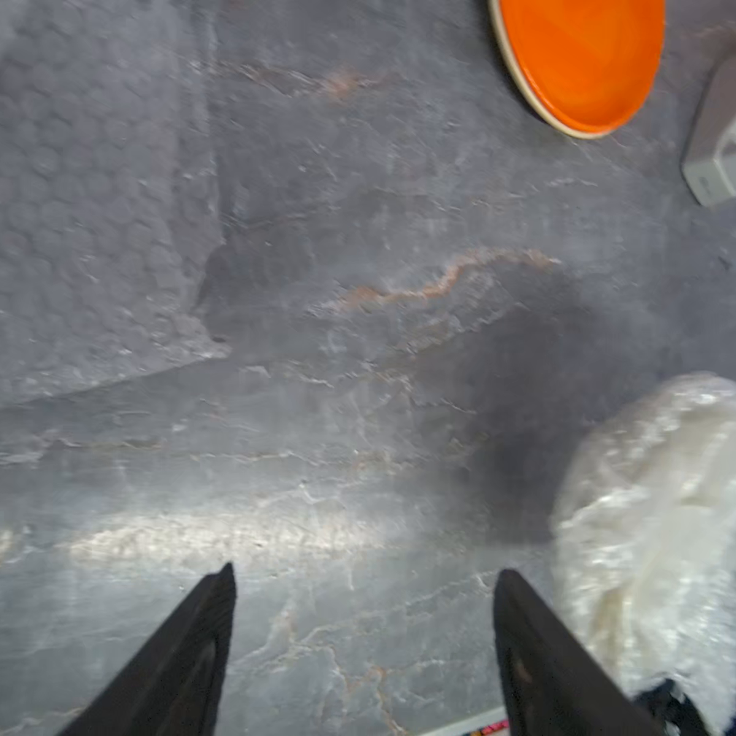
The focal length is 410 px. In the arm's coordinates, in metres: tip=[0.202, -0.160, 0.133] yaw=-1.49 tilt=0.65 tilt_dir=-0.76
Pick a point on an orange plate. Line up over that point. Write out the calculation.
Orange plate: at (582, 49)
Spot straight below the gripper: (225, 463)
Gap right in the image ≈ 0.238 m
Gap up in the image ≈ 0.239 m
Image right, in the arm's axes = (cos(yaw), sin(yaw)) = (cos(-1.49), sin(-1.49)) = (0.081, -0.997)
Image up, in the arm's axes = (-sin(yaw), cos(yaw)) = (0.997, 0.081)
Move = gap right * image right + gap up * image up = 0.238 * (0.081, -0.997) + 0.239 * (0.997, 0.081) = (0.258, -0.218) m
New position = tip + move = (0.202, -0.160) + (0.258, -0.218) = (0.460, -0.378) m
Length of the move = sqrt(0.258^2 + (-0.218)^2) = 0.338 m
Lined up before moving (within 0.02 m)? 0.338 >= 0.02, so no
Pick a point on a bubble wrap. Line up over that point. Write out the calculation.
Bubble wrap: at (660, 576)
Spot straight below the gripper: (225, 463)
Gap right in the image ≈ 0.176 m
Gap up in the image ≈ -0.050 m
Image right, in the arm's axes = (cos(yaw), sin(yaw)) = (cos(-1.49), sin(-1.49)) = (0.081, -0.997)
Image up, in the arm's axes = (-sin(yaw), cos(yaw)) = (0.997, 0.081)
Move = gap right * image right + gap up * image up = 0.176 * (0.081, -0.997) + (-0.050) * (0.997, 0.081) = (-0.036, -0.180) m
New position = tip + move = (0.202, -0.160) + (-0.036, -0.180) = (0.166, -0.340) m
Length of the move = sqrt((-0.036)^2 + (-0.180)^2) = 0.184 m
Lined up before moving (within 0.02 m)? 0.184 >= 0.02, so no
